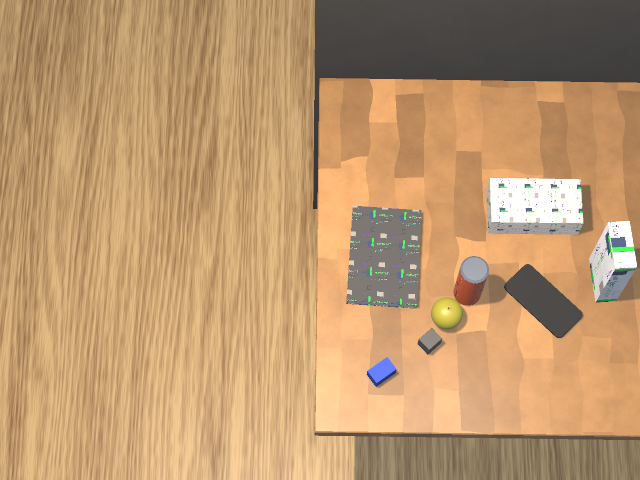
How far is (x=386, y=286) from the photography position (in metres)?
2.642

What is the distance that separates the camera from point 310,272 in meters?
3.399

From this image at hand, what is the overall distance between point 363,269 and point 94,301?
0.956m

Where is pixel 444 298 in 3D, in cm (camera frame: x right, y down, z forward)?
(23.4, 11.0, 260.6)

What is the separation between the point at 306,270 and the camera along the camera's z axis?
11.159ft

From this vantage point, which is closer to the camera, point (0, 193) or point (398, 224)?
point (398, 224)

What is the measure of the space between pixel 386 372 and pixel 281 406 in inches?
29.51

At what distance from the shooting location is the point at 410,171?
275.3cm

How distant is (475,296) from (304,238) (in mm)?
902

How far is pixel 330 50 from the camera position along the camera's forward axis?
2724 millimetres

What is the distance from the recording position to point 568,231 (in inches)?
105.90

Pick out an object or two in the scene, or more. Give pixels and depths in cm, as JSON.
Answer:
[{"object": "phone", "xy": [543, 301], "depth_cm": 264.5}]

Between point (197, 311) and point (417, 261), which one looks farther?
point (197, 311)

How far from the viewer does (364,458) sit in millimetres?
3229

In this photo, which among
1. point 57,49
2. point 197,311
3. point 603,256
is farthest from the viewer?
point 57,49

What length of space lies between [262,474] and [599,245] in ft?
3.443

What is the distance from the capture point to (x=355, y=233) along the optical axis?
8.798ft

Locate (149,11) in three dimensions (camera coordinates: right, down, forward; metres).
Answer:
(-0.452, -0.605, 3.669)
